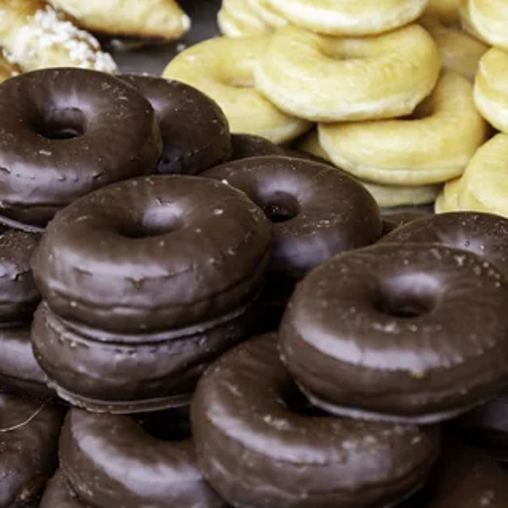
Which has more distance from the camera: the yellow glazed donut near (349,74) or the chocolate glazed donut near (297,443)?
the yellow glazed donut
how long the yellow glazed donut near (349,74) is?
approximately 8.8 cm
